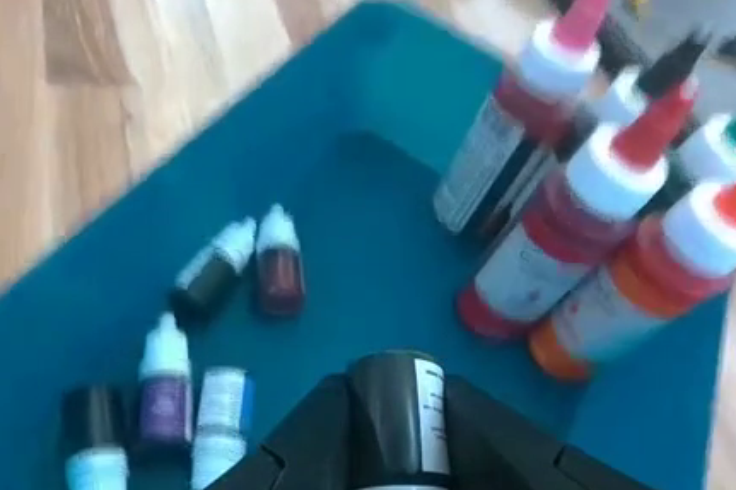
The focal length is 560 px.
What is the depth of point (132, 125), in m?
0.264
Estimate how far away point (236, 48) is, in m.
0.313
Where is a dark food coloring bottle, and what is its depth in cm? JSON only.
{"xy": [279, 262], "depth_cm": 21.9}
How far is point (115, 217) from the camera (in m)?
0.159
